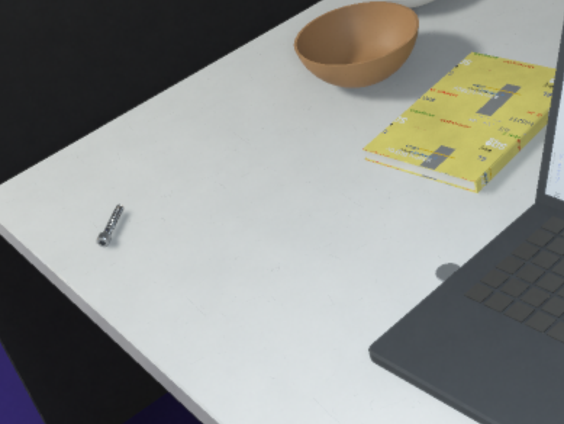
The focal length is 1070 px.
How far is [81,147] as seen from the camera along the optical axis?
45.10 inches

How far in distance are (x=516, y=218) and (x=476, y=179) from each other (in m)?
0.066

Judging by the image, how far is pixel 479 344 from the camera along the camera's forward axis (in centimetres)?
76.9

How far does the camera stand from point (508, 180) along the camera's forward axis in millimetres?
933

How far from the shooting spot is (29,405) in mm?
1765

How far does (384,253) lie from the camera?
89.3cm

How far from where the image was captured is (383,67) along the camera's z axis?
3.503ft

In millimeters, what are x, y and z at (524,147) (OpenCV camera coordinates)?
(218, -58, 967)

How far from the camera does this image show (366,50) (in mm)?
1160

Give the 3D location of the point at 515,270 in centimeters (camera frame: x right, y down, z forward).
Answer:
(17.9, 4.5, 82.1)

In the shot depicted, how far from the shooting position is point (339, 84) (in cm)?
109.4

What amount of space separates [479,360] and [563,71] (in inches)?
9.52
